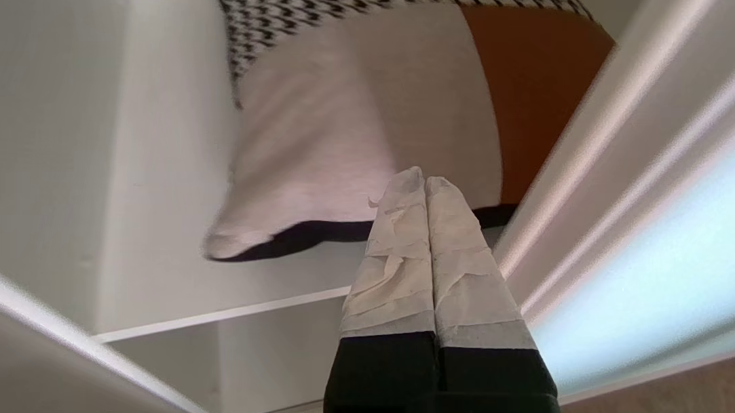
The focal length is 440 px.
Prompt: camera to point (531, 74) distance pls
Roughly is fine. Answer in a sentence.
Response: The range from the camera to point (531, 74) is 41 centimetres.

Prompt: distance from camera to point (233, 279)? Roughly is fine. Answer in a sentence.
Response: The range from the camera to point (233, 279) is 41 centimetres.

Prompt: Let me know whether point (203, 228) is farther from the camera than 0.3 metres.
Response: Yes.

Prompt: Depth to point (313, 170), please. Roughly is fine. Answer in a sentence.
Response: Point (313, 170) sits 36 centimetres from the camera.

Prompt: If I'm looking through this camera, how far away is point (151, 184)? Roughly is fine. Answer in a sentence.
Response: In camera coordinates, point (151, 184) has a depth of 46 centimetres.

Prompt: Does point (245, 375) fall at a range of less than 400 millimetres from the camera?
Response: No.

